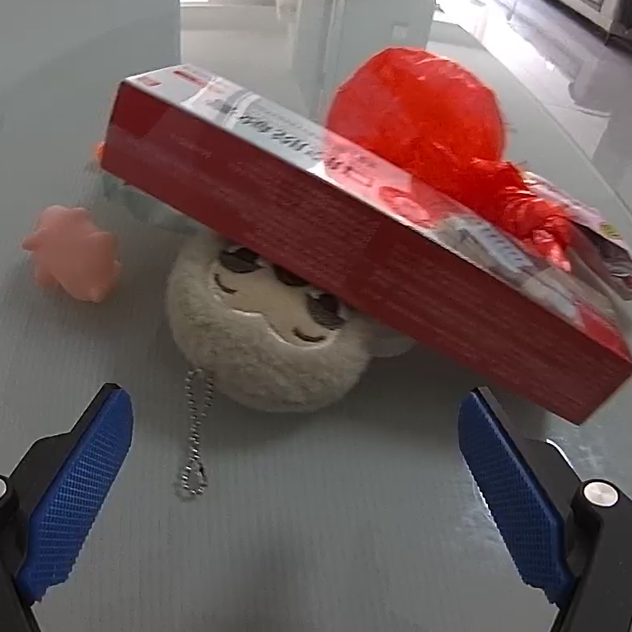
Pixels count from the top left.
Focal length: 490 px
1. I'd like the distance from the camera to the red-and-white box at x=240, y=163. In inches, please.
6.1 inches
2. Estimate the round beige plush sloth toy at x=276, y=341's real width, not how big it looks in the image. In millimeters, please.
47 millimeters
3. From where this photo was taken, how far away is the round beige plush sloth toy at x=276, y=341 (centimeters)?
15.5 centimeters
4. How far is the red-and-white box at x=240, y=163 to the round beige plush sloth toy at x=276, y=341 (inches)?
2.3 inches
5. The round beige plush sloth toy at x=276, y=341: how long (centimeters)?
7.1 centimeters
